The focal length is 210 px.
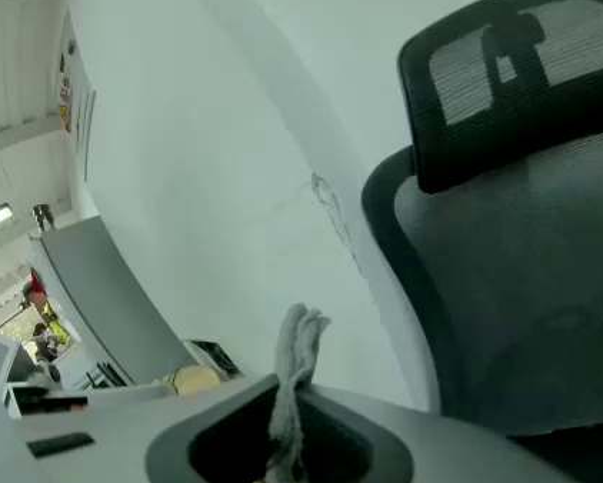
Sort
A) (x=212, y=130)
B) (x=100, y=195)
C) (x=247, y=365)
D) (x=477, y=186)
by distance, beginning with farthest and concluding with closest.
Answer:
(x=100, y=195) → (x=247, y=365) → (x=212, y=130) → (x=477, y=186)

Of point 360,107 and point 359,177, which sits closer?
point 360,107

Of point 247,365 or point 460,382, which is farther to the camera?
point 247,365

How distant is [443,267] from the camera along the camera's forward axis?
288 millimetres

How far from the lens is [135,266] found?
0.727m

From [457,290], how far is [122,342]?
1162mm

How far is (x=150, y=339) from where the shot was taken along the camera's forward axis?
0.824 meters

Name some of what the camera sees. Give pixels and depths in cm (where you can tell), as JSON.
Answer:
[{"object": "cloth", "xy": [296, 357], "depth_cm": 10.0}, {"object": "chair", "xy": [546, 275]}]

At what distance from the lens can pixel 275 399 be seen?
0.287 feet

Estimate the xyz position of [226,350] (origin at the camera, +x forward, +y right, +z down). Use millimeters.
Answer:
(592, -232, 338)

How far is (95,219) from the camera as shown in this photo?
0.803 metres

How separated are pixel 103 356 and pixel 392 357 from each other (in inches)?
41.26

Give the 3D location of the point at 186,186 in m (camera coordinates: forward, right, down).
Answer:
(0.370, -0.213, -0.107)

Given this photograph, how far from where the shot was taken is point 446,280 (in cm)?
28.7

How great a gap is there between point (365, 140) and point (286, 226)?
0.153 metres

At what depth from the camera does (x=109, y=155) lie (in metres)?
0.490

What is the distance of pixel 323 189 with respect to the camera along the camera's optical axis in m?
0.259

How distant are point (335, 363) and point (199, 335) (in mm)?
515
